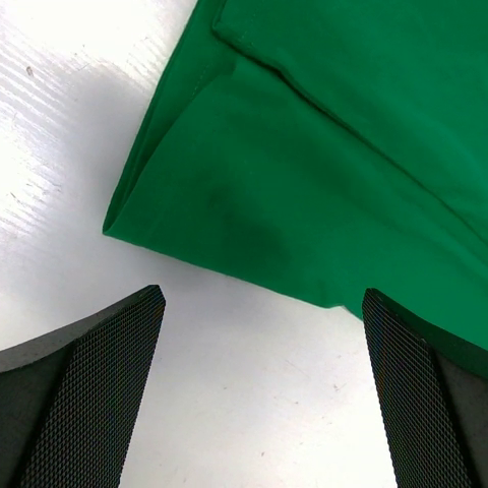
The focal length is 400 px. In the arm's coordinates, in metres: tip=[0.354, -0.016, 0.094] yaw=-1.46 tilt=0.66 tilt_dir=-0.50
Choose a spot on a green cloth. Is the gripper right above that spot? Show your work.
Green cloth: at (332, 147)
Going straight down, the gripper lands at: (204, 228)
Gap right in the picture: about 0.080 m
Gap up in the picture: about 0.042 m
Picture right, in the arm's axes = (cos(yaw), sin(yaw)) = (cos(-1.46), sin(-1.46)) = (0.111, -0.994)
Picture up, in the arm's axes = (-sin(yaw), cos(yaw)) = (0.994, 0.111)
Move = gap right * picture right + gap up * picture up = 0.080 * (0.111, -0.994) + 0.042 * (0.994, 0.111) = (0.051, -0.075) m
Goal = tip + move = (0.354, -0.016) + (0.051, -0.075) = (0.405, -0.091) m
Distance to move = sqrt(0.051^2 + (-0.075)^2) = 0.091 m
Lined up (within 0.02 m)? 0.091 >= 0.02, so no
